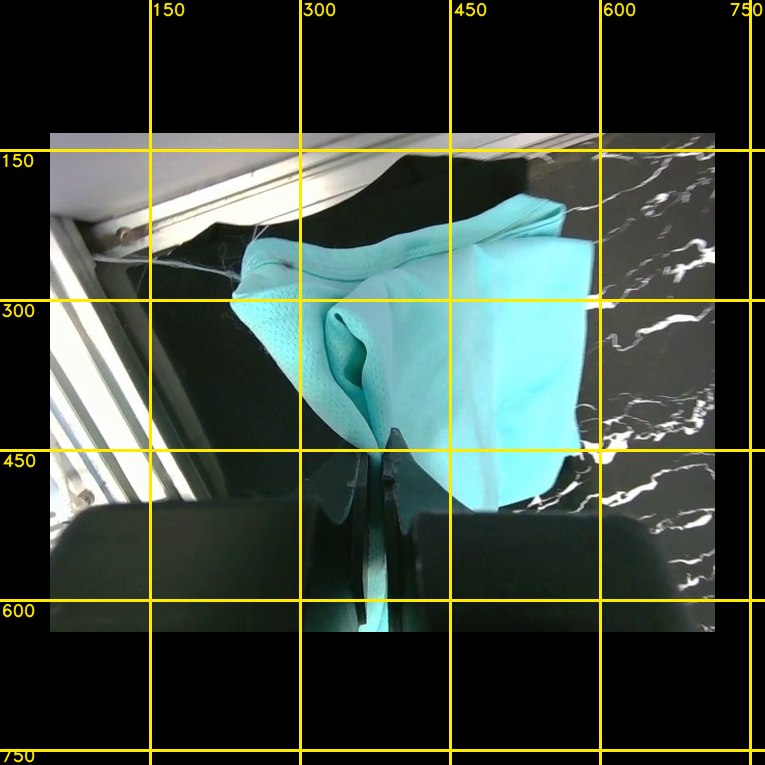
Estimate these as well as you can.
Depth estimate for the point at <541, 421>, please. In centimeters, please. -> 28.3 cm
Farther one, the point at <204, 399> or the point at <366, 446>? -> The point at <204, 399>
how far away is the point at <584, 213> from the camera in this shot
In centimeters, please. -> 29.0 cm
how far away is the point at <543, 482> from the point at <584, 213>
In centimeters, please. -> 19.9 cm
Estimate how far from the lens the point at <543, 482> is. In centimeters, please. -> 30.3 cm
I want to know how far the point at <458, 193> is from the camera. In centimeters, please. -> 26.7 cm
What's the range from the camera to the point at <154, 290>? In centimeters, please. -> 24.9 cm
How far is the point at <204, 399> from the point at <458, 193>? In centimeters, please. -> 22.1 cm
